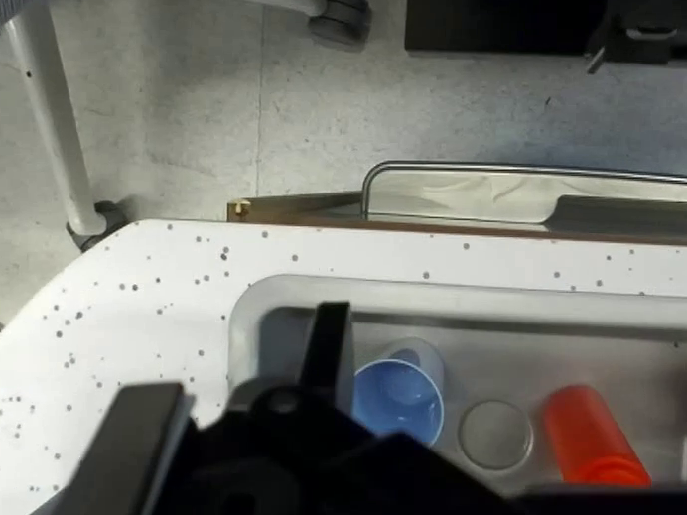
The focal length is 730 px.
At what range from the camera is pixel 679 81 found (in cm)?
80.4

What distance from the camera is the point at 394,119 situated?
2.919ft

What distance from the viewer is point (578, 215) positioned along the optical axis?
41.8 centimetres

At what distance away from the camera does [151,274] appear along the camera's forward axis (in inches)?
14.31

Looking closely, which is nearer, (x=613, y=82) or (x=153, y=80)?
(x=613, y=82)

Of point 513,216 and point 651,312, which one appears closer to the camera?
point 651,312

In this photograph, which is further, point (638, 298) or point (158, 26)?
point (158, 26)

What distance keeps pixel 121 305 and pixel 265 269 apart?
2.95 inches

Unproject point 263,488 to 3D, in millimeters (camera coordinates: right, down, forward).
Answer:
(-12, 35, 113)

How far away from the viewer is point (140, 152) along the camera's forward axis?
3.191 ft

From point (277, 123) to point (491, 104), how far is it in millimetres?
268

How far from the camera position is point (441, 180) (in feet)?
1.470

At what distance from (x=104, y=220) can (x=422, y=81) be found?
41.9cm

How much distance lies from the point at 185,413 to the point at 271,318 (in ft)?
0.795

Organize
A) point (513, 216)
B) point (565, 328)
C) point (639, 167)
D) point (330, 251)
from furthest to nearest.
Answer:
point (639, 167) > point (513, 216) > point (565, 328) > point (330, 251)

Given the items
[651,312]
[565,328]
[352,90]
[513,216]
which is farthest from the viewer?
[352,90]

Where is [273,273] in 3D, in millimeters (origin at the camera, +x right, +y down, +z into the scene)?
(-32, 7, 348)

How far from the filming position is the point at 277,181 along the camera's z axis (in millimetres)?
931

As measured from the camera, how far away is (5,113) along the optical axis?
1013 millimetres

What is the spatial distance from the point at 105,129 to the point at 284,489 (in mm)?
942

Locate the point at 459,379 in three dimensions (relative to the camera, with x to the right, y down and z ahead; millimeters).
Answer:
(63, 67, 394)

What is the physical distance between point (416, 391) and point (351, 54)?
0.637 metres

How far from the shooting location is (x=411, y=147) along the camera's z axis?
887mm
